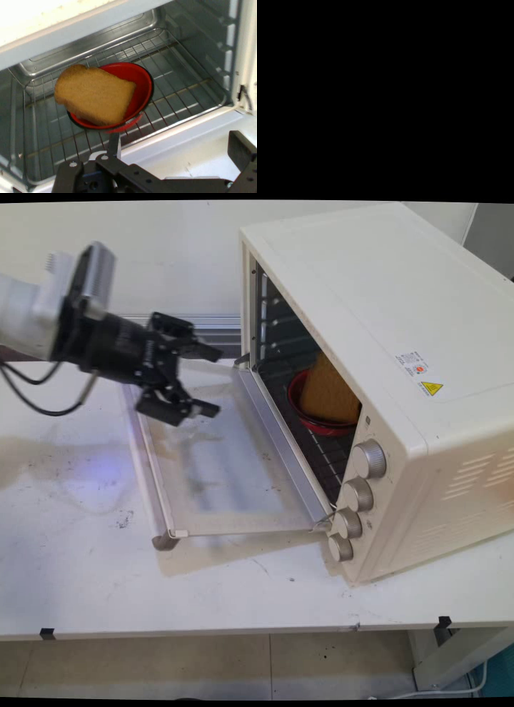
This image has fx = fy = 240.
<question>Give me the depth of the red bowl at column 141, row 86. Measure in cm. Round it. Just the number.</question>
<answer>44</answer>
<question>Give me the depth of the spot at pixel column 226, row 98. Measure in cm. Round it. Just the number.</question>
<answer>43</answer>
<question>Give me the depth of the spot at pixel column 44, row 89. Measure in cm. Round it. Just the number.</question>
<answer>59</answer>
